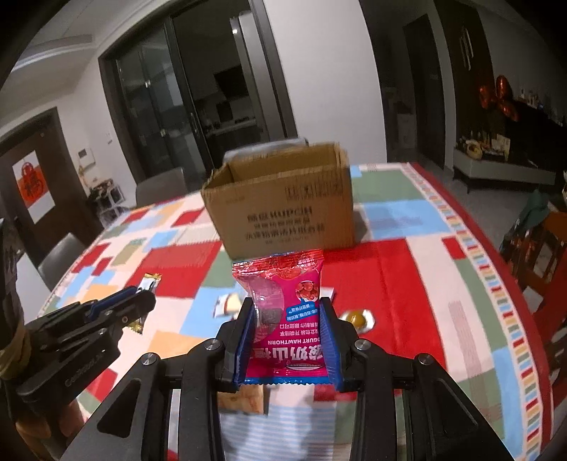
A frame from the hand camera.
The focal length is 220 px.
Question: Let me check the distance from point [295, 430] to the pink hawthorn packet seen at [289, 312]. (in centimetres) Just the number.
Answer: 16.5

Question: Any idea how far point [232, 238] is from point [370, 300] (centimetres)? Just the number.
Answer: 24.5

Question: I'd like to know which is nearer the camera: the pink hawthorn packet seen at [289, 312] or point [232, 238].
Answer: pink hawthorn packet seen at [289, 312]

